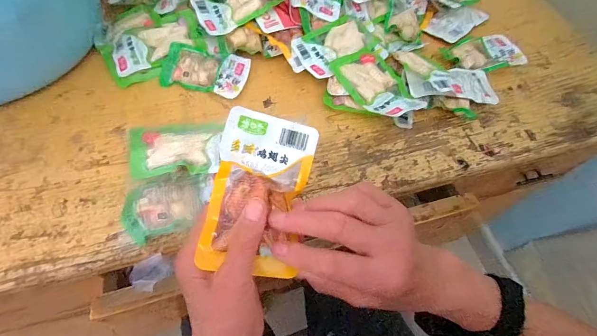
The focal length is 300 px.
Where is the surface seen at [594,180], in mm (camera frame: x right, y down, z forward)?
(714, 29, 732)

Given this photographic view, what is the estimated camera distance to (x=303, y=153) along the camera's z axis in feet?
0.910

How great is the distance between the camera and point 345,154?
0.415m

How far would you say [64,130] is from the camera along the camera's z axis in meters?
0.407

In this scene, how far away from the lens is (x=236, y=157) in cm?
26.4

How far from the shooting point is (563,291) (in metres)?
0.902

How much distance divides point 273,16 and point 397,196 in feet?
1.093

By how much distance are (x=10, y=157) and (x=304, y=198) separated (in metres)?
0.378

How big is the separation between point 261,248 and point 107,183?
9.47 inches

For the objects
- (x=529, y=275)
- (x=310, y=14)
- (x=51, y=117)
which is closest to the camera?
(x=51, y=117)

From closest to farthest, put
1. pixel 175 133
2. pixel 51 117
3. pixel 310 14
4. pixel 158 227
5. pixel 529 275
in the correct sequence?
pixel 158 227 → pixel 175 133 → pixel 51 117 → pixel 310 14 → pixel 529 275

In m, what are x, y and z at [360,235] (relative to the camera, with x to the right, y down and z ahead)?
(0.045, 0.049, 0.221)

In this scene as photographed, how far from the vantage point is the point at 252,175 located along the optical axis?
0.847 feet

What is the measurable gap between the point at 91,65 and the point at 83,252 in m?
0.302

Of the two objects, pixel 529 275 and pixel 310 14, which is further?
pixel 529 275

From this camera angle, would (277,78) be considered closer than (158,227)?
No

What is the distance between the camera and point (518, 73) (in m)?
0.503

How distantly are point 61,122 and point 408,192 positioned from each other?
18.82 inches

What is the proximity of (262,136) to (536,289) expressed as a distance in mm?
1137

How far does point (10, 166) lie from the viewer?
1.243 ft

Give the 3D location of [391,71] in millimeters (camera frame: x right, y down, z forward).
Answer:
(140, -145, 457)

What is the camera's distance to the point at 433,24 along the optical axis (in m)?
0.555
